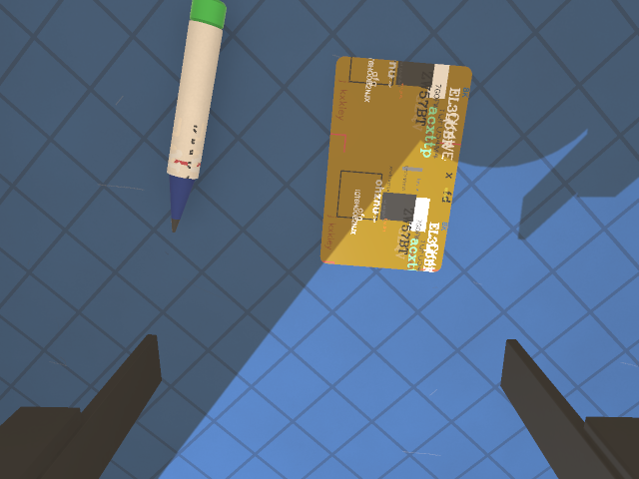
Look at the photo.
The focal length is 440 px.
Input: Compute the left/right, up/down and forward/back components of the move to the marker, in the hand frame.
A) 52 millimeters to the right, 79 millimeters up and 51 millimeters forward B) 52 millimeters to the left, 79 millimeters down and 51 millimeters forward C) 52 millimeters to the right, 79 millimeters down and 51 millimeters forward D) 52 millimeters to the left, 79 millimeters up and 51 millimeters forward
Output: D
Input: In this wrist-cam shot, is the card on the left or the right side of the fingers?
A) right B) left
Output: A
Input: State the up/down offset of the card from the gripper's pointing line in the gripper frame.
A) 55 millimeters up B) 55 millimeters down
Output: A
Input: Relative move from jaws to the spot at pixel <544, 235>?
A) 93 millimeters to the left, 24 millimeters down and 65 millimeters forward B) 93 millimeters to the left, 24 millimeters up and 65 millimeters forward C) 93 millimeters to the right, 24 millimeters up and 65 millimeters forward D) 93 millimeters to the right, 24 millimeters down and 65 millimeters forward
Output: C
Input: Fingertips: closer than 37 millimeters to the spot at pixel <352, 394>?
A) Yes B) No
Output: B
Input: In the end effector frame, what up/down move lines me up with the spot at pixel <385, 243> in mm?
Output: 20 millimeters up
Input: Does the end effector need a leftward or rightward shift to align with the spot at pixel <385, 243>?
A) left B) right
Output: B
